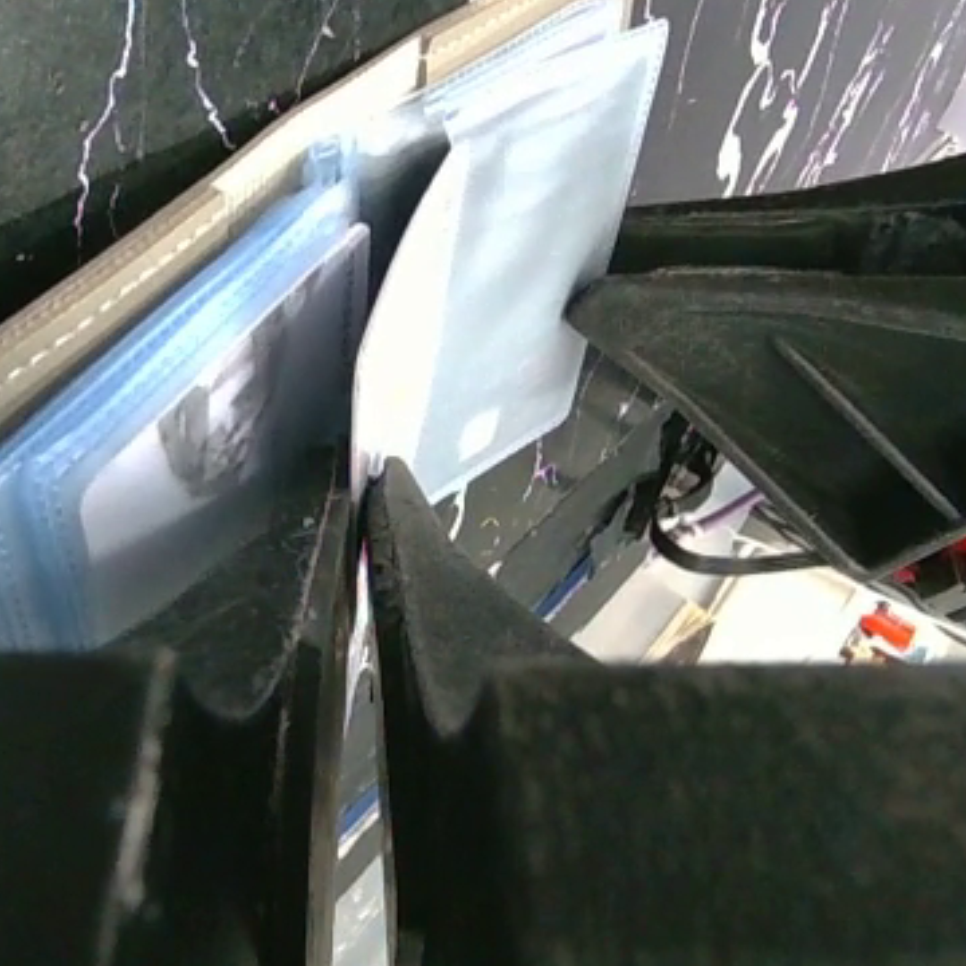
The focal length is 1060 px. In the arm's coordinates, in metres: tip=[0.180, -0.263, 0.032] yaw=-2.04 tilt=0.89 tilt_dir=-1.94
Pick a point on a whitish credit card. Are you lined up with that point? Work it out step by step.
Whitish credit card: at (401, 323)
Where the gripper would land if lowered vertically: (257, 410)
Error right in the image ≈ 0.017 m
Error up in the image ≈ 0.013 m
Image right, in the arm's axes = (cos(yaw), sin(yaw)) = (cos(-2.04), sin(-2.04)) = (-0.452, -0.892)
Image up, in the arm's axes = (-sin(yaw), cos(yaw)) = (0.892, -0.452)
Move = error right · image right + error up · image up = 0.017 · (-0.452, -0.892) + 0.013 · (0.892, -0.452) = (0.004, -0.021) m
Target = tip + move = (0.180, -0.263) + (0.004, -0.021) = (0.184, -0.284) m
Distance to move = √(0.004² + (-0.021)²) = 0.021 m
Lined up (within 0.02 m)? 0.021 ≥ 0.02, so no
